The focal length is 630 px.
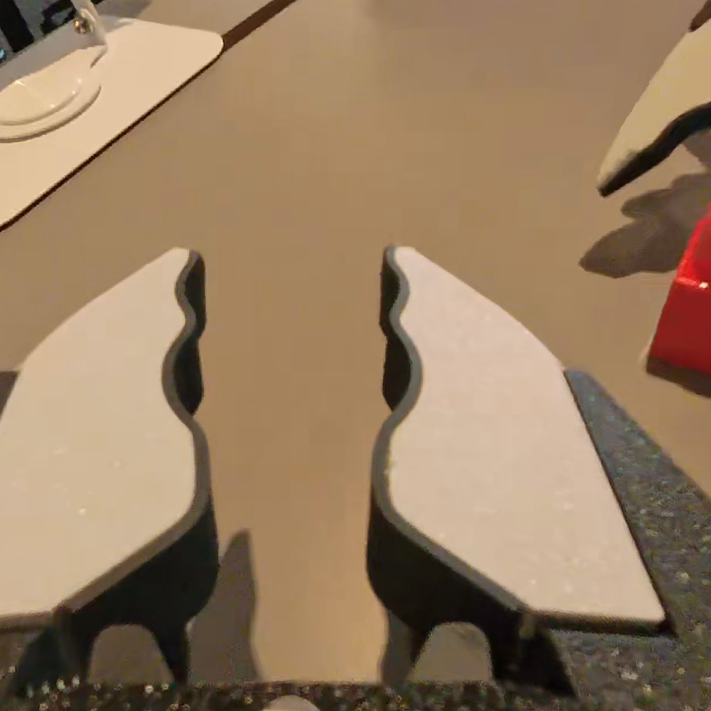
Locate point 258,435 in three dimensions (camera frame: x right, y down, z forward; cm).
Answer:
(-3.7, 2.8, 22.8)

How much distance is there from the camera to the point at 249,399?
0.238 meters

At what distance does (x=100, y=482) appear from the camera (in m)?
0.073

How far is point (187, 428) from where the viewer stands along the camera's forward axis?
0.081 meters

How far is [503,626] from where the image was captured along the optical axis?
0.219 ft

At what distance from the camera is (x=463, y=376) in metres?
0.093

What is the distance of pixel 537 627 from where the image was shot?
0.214 ft

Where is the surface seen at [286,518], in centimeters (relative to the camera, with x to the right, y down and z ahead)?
(-2.4, 5.2, 20.8)

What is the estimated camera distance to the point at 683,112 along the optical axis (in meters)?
0.210

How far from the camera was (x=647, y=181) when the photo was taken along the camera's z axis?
0.281 meters

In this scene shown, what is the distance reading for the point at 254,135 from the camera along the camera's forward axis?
34.3 cm

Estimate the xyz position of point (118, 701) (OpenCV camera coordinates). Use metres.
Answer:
(-0.020, 0.028, 0.051)
